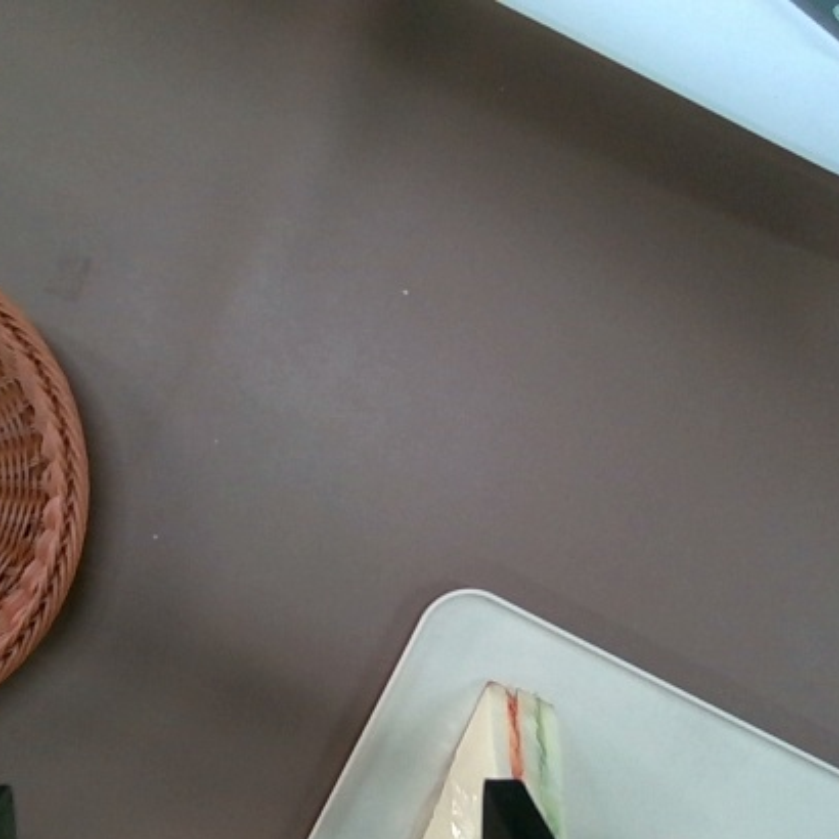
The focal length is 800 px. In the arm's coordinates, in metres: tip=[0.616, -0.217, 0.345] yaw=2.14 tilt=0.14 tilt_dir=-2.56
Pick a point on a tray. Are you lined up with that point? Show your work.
Tray: at (680, 788)
Where the gripper would land: (282, 570)
Error right in the image ≈ 0.253 m
Error up in the image ≈ -0.141 m
Image right, in the arm's axes = (cos(yaw), sin(yaw)) = (cos(2.14), sin(2.14)) = (-0.539, 0.842)
Image up, in the arm's axes = (-sin(yaw), cos(yaw)) = (-0.842, -0.539)
Move = error right × image right + error up × image up = 0.253 × (-0.539, 0.842) + (-0.141) × (-0.842, -0.539) = (-0.018, 0.289) m
Goal = tip + move = (0.616, -0.217) + (-0.018, 0.289) = (0.598, 0.072) m
Length of the move = √((-0.018)² + 0.289²) = 0.290 m
Lined up (within 0.02 m)? 0.290 ≥ 0.02, so no
